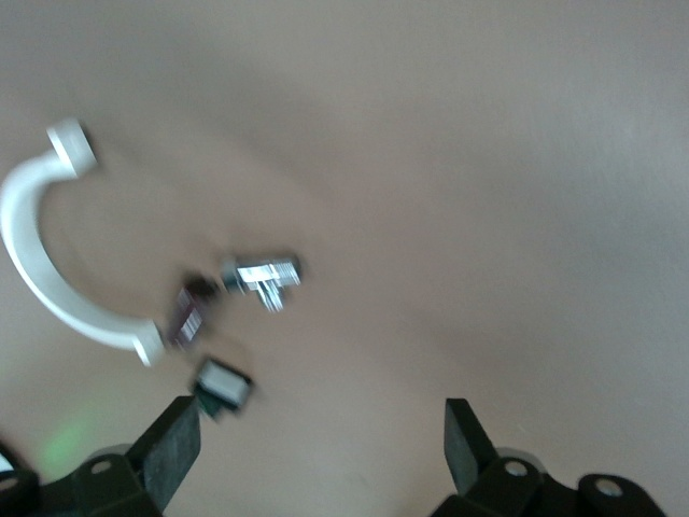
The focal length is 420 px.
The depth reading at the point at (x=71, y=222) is 336 millimetres.
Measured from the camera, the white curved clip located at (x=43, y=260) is 354 millimetres away.
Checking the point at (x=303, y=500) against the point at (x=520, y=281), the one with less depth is the point at (x=520, y=281).
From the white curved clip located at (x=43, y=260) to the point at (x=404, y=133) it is 319 millimetres.
